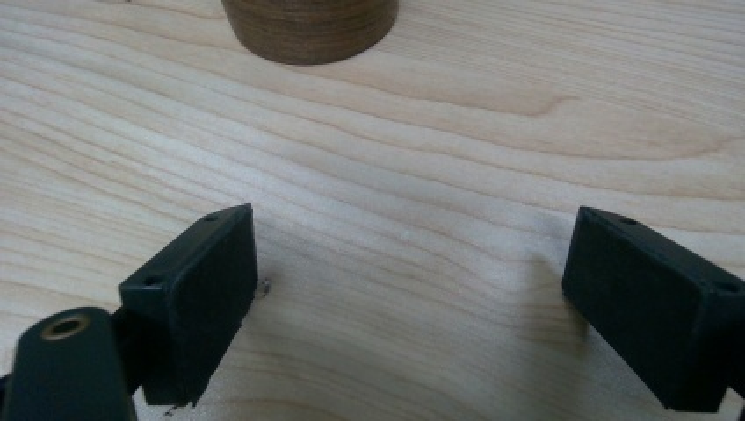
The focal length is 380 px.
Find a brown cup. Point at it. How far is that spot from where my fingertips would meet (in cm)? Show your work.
Where the fingertips would meet: pixel (402, 232), depth ~ 11.2 cm
Brown cup: pixel (296, 30), depth ~ 12.6 cm
Ahead = object depth - fingertip depth = 12.6 - 11.2 = 1.4 cm
Right of the fingertips ~ -3.4 cm
Down from the fingertips ~ -6.6 cm
Distance = sqrt(ahead**2 + right**2 + down**2) = sqrt(1.4**2 + (-3.4)**2 + (-6.6)**2) = 7.6 cm
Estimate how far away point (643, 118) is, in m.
0.13
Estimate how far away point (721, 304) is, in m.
0.06
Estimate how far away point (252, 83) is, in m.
0.14
